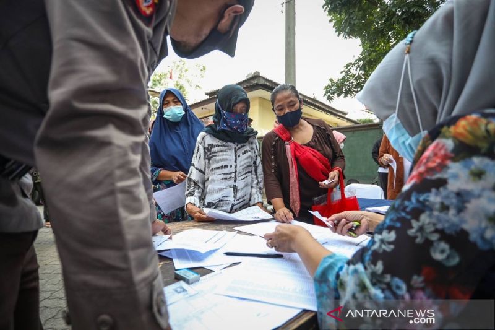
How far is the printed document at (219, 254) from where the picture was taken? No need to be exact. 721 millimeters
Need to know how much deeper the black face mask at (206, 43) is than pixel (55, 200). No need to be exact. 354 millimeters
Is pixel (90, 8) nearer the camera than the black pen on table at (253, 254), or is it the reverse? Pixel (90, 8)
